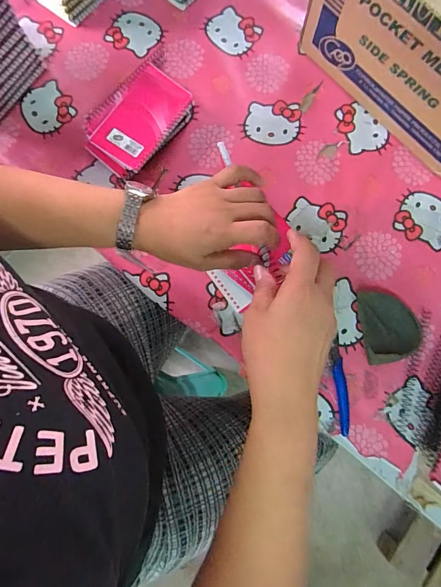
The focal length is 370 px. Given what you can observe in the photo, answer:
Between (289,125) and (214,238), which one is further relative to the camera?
(289,125)

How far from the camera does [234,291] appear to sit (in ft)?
1.42

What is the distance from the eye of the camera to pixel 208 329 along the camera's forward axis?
47.1cm

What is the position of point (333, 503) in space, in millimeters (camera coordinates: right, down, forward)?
(328, 613, 1064)

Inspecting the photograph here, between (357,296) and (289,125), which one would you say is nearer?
(357,296)

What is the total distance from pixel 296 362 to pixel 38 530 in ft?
0.59

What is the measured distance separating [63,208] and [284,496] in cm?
29.5

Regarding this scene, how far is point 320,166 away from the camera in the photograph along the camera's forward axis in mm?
518

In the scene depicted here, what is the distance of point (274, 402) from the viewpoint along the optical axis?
26.7 cm

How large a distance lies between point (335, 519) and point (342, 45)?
1139mm

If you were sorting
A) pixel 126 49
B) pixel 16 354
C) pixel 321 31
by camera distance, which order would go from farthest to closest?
pixel 126 49
pixel 321 31
pixel 16 354

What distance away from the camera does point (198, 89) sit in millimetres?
546

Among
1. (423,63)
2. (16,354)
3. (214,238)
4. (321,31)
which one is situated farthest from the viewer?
(321,31)

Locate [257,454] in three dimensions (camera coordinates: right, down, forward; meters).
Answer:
(0.027, 0.118, 0.266)

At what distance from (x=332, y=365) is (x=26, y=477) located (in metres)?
0.37

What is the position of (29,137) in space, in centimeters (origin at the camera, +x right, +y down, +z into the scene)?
(-27.9, -22.8, 53.4)

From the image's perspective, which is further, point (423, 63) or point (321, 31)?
point (321, 31)

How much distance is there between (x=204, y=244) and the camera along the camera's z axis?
1.083ft

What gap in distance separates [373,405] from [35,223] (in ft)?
1.41

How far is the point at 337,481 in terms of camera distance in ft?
3.61

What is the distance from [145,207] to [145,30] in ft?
1.29

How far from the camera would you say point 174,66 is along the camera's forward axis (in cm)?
55.3

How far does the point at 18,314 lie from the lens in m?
0.26
